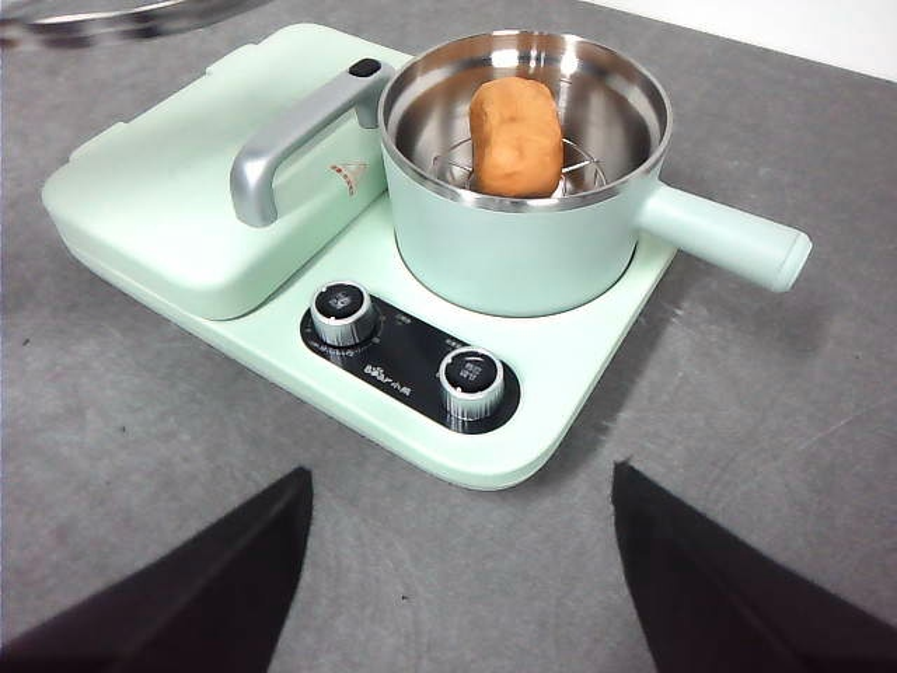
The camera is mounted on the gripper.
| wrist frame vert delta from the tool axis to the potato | Up by 4.9cm |
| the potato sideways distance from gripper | Right by 3.0cm |
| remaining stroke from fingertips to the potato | 24.5cm |
